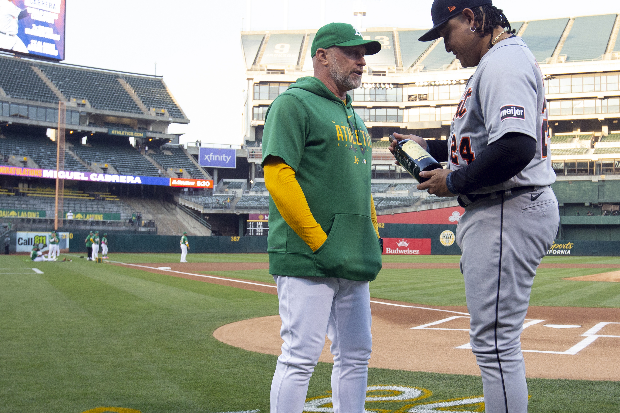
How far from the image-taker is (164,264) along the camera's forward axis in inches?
1086

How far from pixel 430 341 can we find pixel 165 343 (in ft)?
9.86

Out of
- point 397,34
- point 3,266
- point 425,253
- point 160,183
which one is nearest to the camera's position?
point 3,266

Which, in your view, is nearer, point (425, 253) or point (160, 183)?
point (425, 253)

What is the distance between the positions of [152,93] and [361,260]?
2313 inches

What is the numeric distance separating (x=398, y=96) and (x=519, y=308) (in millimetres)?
61311

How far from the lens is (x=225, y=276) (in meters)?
20.0

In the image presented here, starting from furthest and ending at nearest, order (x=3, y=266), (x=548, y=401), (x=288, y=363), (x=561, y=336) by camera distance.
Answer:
(x=3, y=266) → (x=561, y=336) → (x=548, y=401) → (x=288, y=363)

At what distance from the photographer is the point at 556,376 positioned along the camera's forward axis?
5.10 m

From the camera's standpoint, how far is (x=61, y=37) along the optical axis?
54.5m

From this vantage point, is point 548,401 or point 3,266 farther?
point 3,266

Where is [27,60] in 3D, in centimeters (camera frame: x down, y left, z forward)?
(-1194, 2279, 5584)

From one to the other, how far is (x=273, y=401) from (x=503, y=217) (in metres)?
1.35

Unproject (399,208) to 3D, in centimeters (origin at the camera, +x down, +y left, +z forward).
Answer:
(14, -673, 4660)

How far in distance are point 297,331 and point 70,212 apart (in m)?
46.3

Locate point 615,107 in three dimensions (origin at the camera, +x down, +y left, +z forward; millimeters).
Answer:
(-8650, -26352, 51859)

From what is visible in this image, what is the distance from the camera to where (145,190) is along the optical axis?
5399 cm

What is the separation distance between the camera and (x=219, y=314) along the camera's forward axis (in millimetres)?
10225

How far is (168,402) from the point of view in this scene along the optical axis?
4467 mm

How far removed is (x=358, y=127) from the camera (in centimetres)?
341

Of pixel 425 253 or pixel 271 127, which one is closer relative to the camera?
pixel 271 127

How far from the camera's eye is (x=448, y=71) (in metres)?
60.7

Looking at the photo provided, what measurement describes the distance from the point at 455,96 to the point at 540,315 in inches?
2003
